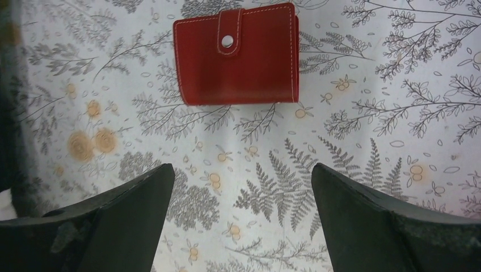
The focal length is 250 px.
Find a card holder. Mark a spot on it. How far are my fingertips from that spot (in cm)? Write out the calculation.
Where the fingertips would meet: pixel (241, 169), depth ≈ 14.9 cm
Card holder: pixel (236, 55), depth ≈ 20.0 cm
Ahead = object depth - fingertip depth = 20.0 - 14.9 = 5.1 cm
Right of the fingertips ≈ -0.4 cm
Down from the fingertips ≈ -8.6 cm
Straight-line distance = sqrt(ahead^2 + right^2 + down^2) = sqrt(5.1^2 + (-0.4)^2 + (-8.6)^2) = 10.0 cm
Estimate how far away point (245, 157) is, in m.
0.24
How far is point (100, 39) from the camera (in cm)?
26.3
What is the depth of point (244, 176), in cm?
24.6
